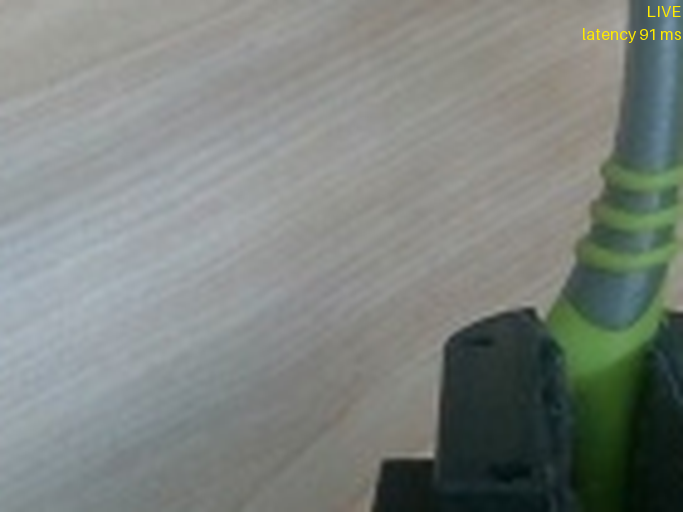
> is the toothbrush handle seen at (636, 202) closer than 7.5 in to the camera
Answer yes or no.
Yes.
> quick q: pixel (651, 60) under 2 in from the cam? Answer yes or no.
No.
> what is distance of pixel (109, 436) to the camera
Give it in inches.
~7.6 in.
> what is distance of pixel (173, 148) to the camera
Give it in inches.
~8.1 in.
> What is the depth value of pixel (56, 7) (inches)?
~8.5 in.
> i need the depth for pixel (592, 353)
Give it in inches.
~3.9 in.
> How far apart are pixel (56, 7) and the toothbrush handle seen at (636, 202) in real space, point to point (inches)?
~6.0 in.
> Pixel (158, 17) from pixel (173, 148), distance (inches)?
~1.1 in.
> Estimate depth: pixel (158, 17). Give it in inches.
~8.5 in.
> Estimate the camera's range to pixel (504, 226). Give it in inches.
~7.8 in.
